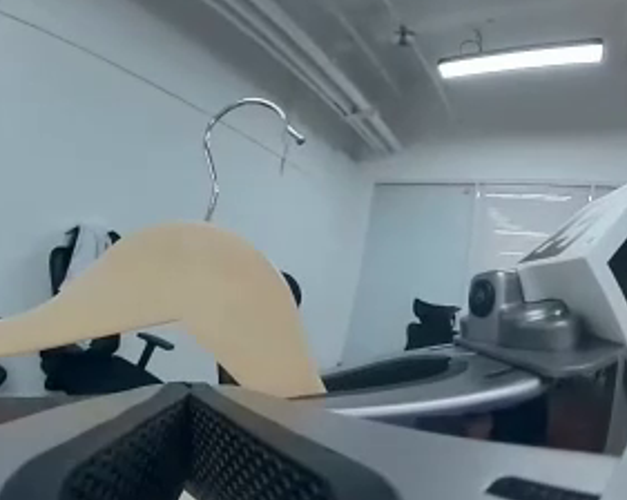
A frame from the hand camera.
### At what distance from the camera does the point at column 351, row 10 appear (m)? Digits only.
2.945

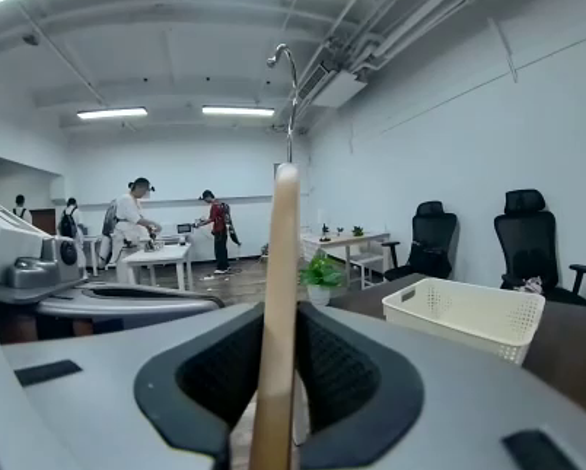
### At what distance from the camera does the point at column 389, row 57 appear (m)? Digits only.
1.845

